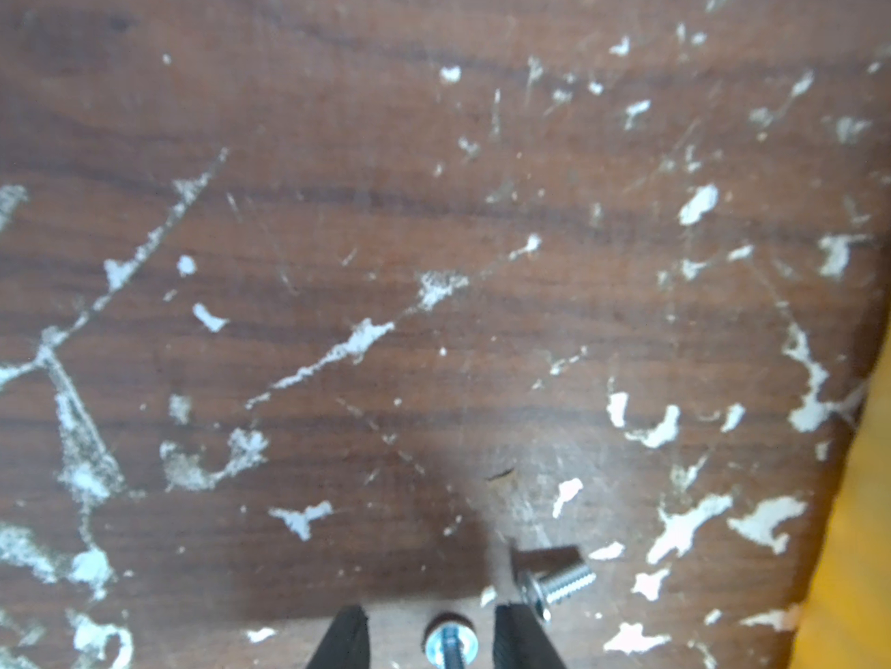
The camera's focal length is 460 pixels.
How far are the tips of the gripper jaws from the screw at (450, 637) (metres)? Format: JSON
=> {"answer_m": 0.012}
